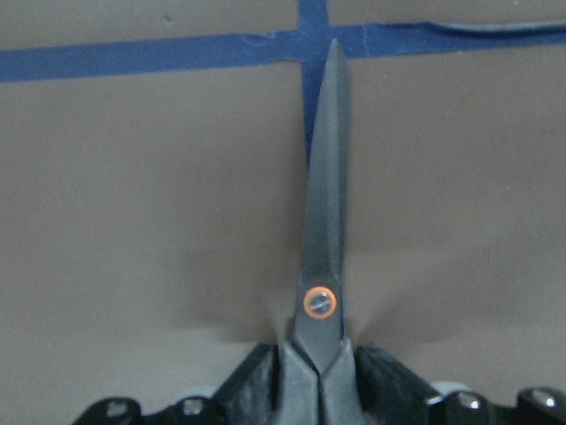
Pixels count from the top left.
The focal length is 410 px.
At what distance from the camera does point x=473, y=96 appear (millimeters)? About 131 mm
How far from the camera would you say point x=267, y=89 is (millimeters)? About 132 mm
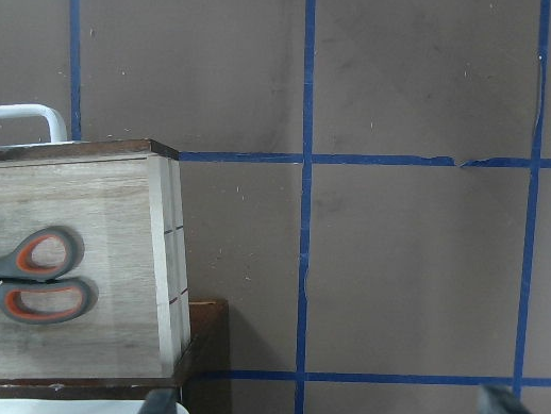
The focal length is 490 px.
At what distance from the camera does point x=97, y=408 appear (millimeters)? About 320 mm
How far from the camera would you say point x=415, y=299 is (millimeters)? About 526 mm
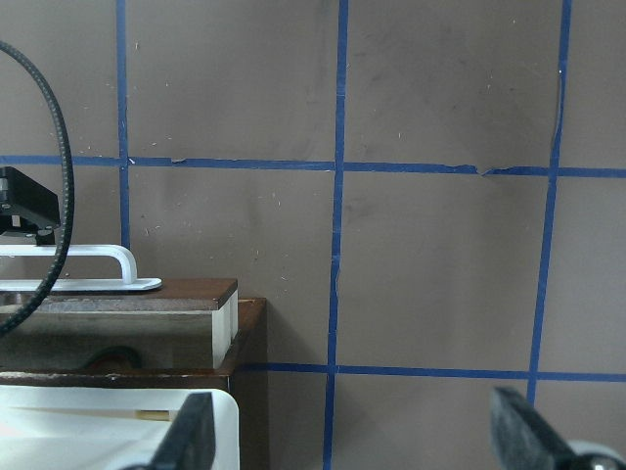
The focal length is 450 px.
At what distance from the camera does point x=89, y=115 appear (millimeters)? About 507 mm
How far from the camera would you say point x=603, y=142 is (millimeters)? About 496 mm
